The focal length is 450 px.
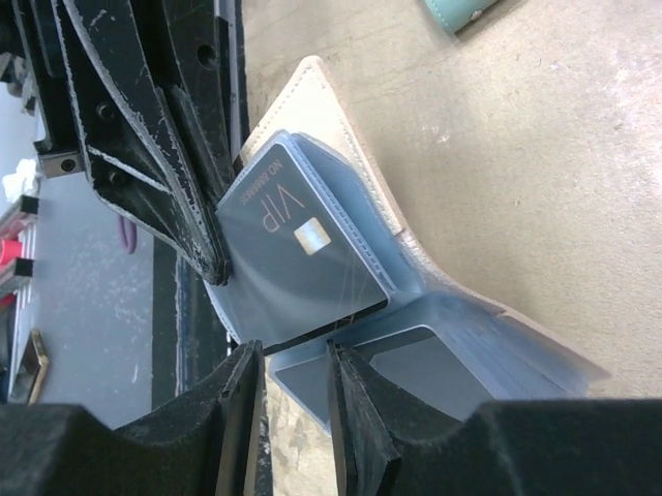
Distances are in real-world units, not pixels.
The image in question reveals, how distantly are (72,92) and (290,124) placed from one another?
0.093m

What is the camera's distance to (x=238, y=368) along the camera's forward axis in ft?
0.364

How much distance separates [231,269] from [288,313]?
0.098ft

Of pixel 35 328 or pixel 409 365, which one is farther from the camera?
pixel 35 328

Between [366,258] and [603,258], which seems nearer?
[366,258]

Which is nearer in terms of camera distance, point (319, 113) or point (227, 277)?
point (319, 113)

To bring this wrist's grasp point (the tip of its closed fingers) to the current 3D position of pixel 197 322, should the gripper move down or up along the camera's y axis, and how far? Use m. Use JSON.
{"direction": "down", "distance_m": 0.024}

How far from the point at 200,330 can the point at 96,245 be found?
25.4 centimetres

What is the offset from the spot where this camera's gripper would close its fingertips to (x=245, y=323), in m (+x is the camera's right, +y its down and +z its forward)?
(-0.019, -0.010, 0.019)

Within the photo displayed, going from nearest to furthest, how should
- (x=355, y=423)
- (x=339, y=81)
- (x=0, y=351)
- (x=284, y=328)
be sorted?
(x=355, y=423) → (x=284, y=328) → (x=339, y=81) → (x=0, y=351)

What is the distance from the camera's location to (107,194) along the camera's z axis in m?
0.186

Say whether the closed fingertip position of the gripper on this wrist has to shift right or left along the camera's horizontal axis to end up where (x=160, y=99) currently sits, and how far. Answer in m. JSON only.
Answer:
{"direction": "left", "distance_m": 0.048}

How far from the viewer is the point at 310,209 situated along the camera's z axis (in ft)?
0.402

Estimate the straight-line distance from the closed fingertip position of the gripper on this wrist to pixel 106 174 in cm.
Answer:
11.7

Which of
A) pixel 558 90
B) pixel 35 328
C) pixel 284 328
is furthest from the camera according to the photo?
pixel 35 328

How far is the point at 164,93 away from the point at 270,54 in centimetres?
22.5

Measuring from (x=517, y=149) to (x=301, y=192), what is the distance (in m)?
0.139

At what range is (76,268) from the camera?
1.845ft

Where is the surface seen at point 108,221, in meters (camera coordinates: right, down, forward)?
(-0.263, -0.031, 0.511)

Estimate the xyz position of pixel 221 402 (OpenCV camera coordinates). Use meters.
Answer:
(-0.022, 0.031, 0.087)

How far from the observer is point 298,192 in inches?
4.85

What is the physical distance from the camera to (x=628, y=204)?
18.5 cm

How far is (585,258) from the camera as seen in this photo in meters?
0.192

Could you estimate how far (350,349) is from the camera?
0.423ft

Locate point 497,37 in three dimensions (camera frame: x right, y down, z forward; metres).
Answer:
(0.084, -0.107, 0.233)

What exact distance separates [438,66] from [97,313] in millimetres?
441

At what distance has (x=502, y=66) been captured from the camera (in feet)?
0.751
